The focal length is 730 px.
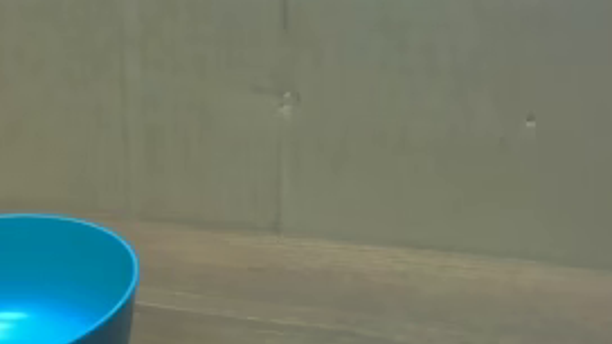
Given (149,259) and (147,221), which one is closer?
(149,259)

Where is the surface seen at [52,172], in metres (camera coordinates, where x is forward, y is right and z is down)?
(0.699, -0.250, -0.001)

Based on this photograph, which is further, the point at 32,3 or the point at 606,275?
the point at 32,3

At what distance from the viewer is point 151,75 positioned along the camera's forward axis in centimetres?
64.9

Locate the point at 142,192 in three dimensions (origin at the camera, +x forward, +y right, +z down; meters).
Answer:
(0.682, -0.156, 0.019)

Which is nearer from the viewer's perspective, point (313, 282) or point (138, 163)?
point (313, 282)

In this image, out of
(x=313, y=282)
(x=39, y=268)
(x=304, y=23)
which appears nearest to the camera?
(x=39, y=268)

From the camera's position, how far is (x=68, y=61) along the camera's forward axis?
2.177 feet

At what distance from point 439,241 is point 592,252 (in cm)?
11.7

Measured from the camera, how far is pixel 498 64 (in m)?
0.587

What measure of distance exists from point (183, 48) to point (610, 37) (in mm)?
329

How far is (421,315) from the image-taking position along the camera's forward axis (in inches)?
20.73

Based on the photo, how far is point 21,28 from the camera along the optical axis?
2.180 ft

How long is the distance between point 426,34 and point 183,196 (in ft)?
0.835

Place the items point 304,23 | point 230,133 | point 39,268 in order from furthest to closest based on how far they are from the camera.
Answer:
point 230,133 → point 304,23 → point 39,268

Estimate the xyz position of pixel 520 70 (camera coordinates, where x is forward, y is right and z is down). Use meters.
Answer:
(0.585, 0.158, -0.074)

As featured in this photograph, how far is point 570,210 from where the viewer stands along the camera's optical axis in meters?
0.604

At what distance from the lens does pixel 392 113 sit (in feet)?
2.014

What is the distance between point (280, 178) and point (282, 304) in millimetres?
148

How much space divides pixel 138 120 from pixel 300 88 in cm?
15.4

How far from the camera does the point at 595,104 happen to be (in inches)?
22.84

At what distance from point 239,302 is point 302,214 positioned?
0.140 m

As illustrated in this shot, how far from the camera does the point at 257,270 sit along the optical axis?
0.586 meters
